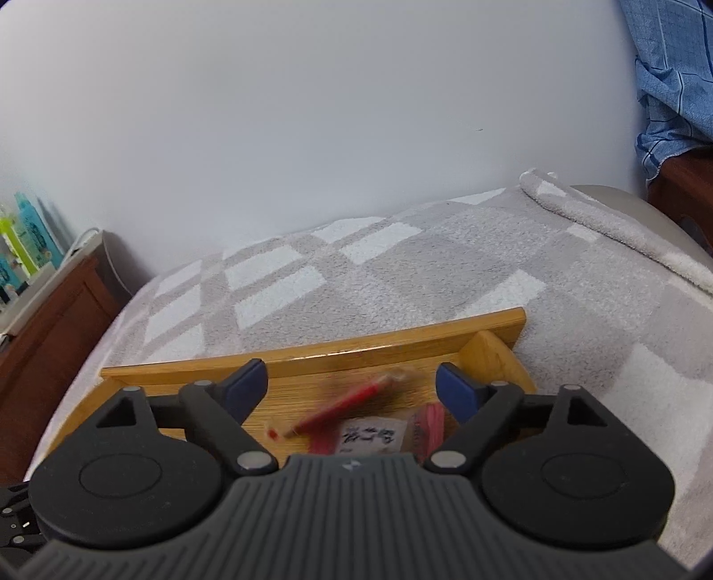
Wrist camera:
Give me the direct distance from the point at column 341, row 373 to the point at column 88, row 399. (in centimeters)
Answer: 25.1 cm
how much further back is the point at column 110, row 373 compared to the point at column 341, row 373
(in centimeters)
Answer: 5.6 cm
The point at column 418, row 307 or the point at column 557, row 331, which one's closer?
Answer: The point at column 557, row 331
At what distance from the camera does the point at column 504, row 72 appear (centimeters)?
Answer: 32.4 cm
How far is the point at column 418, row 307 away from the point at column 596, row 242 (centimeters)?
Answer: 18.2 cm
Say whether the point at column 88, row 399 is located less than 14 cm from the camera that shot this. True or false?
Answer: False
i need the depth for the point at column 596, row 242
(in centimeters)
Answer: 24.4 cm
